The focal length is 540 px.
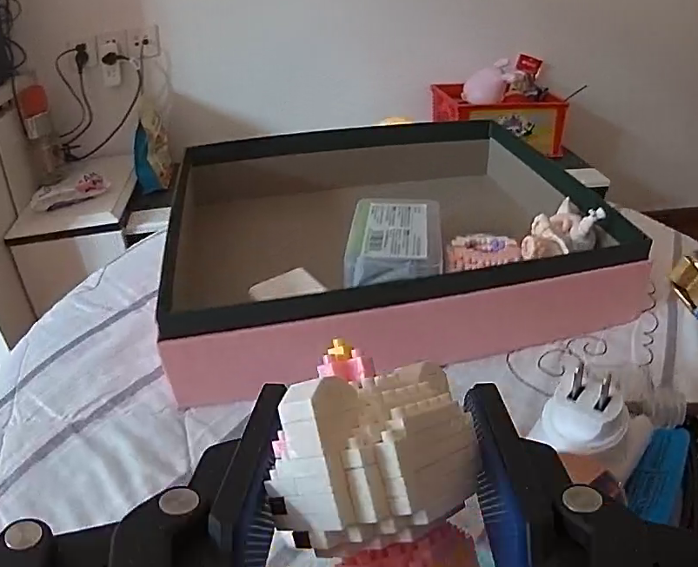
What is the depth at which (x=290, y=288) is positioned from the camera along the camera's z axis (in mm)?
311

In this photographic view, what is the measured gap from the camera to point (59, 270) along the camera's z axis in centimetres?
110.7

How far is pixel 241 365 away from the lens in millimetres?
261

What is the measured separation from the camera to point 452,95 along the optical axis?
1.40 meters

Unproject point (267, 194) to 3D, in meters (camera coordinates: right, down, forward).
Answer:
(-0.072, -0.077, 0.460)

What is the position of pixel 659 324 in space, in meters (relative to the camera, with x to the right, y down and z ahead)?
(0.200, 0.028, 0.305)

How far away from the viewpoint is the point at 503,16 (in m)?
1.35

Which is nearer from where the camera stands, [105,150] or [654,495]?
[654,495]

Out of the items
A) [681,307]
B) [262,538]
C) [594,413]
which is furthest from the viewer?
[681,307]

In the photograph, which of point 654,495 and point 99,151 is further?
point 99,151

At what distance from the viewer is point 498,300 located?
0.27 metres

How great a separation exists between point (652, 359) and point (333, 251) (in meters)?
0.23

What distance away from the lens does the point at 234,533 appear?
0.237 feet

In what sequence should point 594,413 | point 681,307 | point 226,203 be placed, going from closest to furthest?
point 594,413
point 681,307
point 226,203

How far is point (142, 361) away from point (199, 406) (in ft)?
0.18

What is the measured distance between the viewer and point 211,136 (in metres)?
1.40

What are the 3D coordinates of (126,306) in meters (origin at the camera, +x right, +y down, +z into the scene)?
(-0.150, 0.016, 0.340)

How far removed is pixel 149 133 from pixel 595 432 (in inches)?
48.10

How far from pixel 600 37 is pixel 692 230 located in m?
0.94

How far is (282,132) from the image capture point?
4.706ft

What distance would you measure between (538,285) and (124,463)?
23.1 centimetres

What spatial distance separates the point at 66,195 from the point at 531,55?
1.33m

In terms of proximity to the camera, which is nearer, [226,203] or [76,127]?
[226,203]
